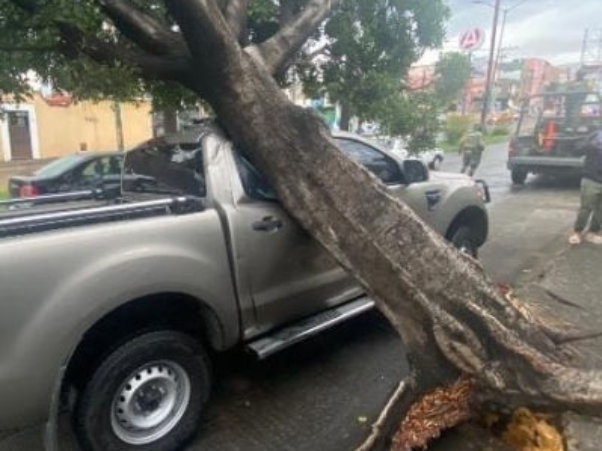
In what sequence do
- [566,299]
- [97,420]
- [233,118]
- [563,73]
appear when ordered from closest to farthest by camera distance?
1. [97,420]
2. [233,118]
3. [566,299]
4. [563,73]

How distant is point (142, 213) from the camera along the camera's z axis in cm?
252

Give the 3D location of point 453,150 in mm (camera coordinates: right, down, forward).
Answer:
(7795, -4015, 26182)

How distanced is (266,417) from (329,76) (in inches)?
233

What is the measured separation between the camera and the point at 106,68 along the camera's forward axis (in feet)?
12.8

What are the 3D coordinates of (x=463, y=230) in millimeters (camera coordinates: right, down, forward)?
(1567, 37, 4953)

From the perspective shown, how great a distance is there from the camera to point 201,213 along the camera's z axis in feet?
8.72

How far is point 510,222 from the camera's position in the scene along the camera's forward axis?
27.3ft

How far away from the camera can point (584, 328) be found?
161 inches

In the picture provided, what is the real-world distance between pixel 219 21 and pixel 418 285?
7.18 ft

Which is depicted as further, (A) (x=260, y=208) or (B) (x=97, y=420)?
(A) (x=260, y=208)

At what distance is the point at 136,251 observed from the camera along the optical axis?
225cm

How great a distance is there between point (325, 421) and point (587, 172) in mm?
5462

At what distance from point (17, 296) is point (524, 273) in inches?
204

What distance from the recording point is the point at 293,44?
4.32m

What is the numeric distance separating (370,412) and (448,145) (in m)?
26.6

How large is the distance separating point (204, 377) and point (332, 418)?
2.79 ft

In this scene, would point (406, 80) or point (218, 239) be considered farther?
point (406, 80)

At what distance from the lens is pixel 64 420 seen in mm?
2816

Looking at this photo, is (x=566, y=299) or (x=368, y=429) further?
(x=566, y=299)

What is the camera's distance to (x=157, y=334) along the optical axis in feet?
7.90

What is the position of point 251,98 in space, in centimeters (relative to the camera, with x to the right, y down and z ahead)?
(-37, -92, 334)

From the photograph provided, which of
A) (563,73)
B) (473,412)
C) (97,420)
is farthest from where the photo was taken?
(563,73)
